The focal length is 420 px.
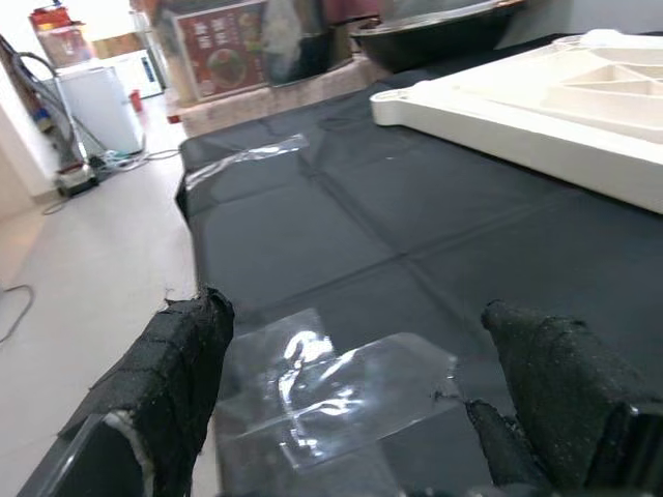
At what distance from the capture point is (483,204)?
1.184 ft

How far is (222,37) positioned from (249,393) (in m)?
1.000

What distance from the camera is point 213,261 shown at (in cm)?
36.5

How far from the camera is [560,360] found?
7.4 centimetres

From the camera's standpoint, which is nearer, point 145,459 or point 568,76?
point 145,459

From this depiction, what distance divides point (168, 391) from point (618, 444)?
0.068 m

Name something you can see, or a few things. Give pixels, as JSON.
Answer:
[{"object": "clear plastic bag", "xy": [332, 383]}]

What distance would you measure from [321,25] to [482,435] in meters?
1.184

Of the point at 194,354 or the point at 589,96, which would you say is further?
the point at 589,96

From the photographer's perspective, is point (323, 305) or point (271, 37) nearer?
point (323, 305)

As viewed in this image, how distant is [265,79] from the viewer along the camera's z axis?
1067mm

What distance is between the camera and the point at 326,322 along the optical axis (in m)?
0.270

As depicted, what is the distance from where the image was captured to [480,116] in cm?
44.8

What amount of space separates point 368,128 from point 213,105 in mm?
590

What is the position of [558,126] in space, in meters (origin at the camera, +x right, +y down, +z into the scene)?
(0.201, -0.110, 0.382)

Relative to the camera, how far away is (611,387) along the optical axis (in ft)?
0.207

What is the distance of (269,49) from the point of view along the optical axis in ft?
3.408

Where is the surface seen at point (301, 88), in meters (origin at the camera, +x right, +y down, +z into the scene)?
(-0.089, -0.411, 1.086)
